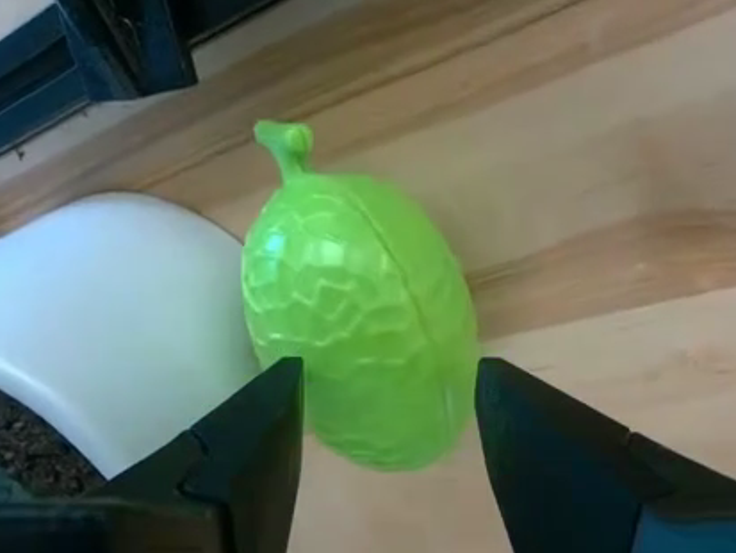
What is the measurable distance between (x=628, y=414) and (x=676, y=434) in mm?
13

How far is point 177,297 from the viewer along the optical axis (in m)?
0.127

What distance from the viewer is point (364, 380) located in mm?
117

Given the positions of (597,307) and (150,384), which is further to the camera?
(597,307)

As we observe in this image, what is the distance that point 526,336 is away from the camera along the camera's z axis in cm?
14.7

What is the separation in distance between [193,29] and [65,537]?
0.352 ft

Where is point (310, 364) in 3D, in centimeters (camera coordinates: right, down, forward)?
(-1.2, 1.8, 11.8)

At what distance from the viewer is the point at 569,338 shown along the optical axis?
5.69 inches

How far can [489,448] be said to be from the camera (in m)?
0.099

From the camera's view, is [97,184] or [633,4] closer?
[633,4]

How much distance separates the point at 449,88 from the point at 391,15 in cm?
2.0

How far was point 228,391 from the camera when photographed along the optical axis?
12.3 centimetres

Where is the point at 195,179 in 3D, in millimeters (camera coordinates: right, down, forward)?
(-46, -25, 151)

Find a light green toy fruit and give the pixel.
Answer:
(362, 300)

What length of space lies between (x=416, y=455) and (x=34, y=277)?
88 millimetres

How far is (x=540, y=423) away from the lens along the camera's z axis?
79 mm

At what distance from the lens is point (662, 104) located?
11.7 centimetres

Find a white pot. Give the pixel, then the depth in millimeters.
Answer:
(43, 338), 106 millimeters

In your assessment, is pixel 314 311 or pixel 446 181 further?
pixel 446 181
